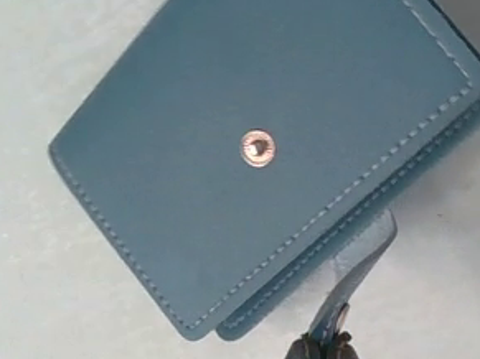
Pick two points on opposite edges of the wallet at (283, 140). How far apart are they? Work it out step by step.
Physical size ≈ 7.5 cm
Opposite edges: (162, 5), (361, 226)
Size in the image = √((361 - 162)² + (226 - 5)²) = 297 px
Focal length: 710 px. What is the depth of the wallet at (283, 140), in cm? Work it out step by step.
Depth = focal length · physical size / size in the image = 710 · 7.5 / 297 = 17.9 cm
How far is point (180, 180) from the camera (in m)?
0.185
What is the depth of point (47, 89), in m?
0.211
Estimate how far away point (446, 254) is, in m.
0.197
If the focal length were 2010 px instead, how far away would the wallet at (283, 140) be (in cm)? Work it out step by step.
Depth = focal length · physical size / size in the image = 2010 · 7.5 / 297 = 50.8 cm
